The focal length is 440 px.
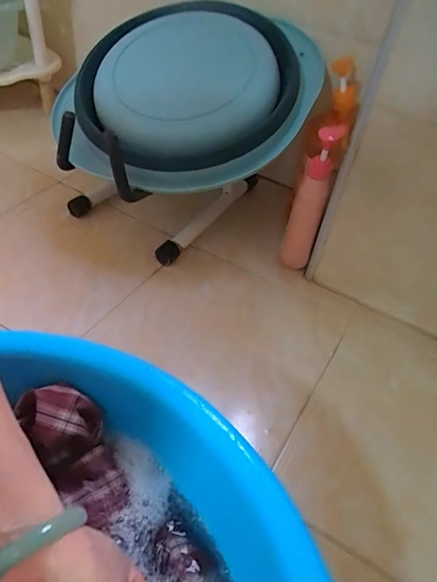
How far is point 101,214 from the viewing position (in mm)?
782

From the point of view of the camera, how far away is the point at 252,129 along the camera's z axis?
0.61 m

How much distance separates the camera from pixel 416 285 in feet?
2.06

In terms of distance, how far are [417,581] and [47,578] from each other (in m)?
0.35

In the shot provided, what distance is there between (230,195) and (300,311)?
0.28 m

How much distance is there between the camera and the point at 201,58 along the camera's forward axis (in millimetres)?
683

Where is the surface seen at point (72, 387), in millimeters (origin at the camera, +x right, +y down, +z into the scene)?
(-125, 82, 374)

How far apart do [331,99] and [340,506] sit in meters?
0.59

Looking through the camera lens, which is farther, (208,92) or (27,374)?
(208,92)

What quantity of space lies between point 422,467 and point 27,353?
0.45 meters

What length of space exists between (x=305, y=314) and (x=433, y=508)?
0.955 ft

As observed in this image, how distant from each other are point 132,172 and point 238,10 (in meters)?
0.33

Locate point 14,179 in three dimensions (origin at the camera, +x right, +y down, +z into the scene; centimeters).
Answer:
(-38.9, -21.3, 83.3)

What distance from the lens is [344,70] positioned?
64.4cm

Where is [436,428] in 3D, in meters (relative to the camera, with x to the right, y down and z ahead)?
(0.271, 0.172, 0.546)

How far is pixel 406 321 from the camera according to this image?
0.66 metres

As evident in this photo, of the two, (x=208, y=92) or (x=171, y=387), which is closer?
(x=171, y=387)

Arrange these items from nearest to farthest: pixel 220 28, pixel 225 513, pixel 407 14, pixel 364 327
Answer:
pixel 225 513
pixel 407 14
pixel 364 327
pixel 220 28

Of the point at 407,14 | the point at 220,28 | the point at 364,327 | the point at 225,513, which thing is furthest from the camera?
the point at 220,28

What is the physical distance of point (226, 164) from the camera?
1.983 feet

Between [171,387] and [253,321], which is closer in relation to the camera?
[171,387]

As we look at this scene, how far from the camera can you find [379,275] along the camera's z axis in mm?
651

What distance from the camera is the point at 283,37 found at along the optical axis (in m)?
0.66
